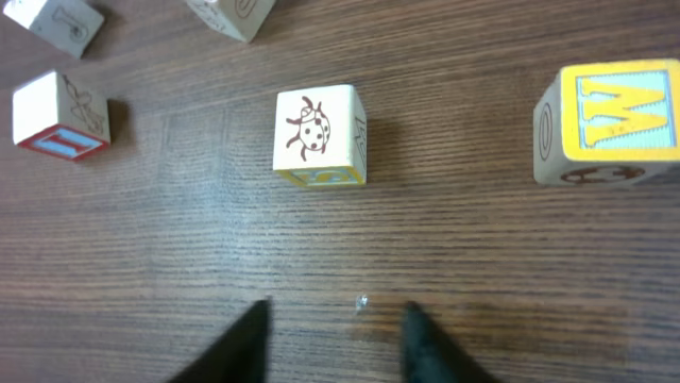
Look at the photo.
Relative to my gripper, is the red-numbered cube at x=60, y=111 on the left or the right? left
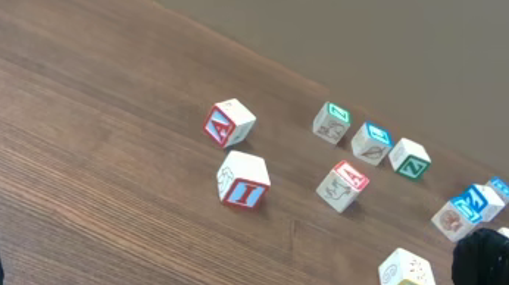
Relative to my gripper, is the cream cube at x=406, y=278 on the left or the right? right
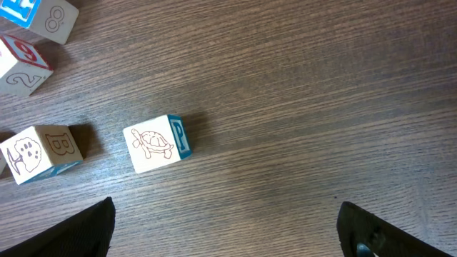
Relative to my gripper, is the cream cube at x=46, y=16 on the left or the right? left
